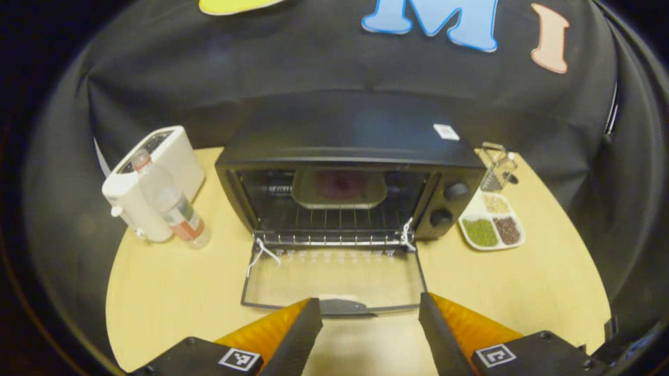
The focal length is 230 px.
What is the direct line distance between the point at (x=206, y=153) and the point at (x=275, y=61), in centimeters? 37.3 centimeters
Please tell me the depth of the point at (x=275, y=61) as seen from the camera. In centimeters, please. 44.4 centimeters
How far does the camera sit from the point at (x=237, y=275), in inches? 13.4 inches
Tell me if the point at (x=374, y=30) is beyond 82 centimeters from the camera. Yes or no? No
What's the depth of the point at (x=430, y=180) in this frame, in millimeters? 273 millimeters
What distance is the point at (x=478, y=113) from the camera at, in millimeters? 515 millimeters
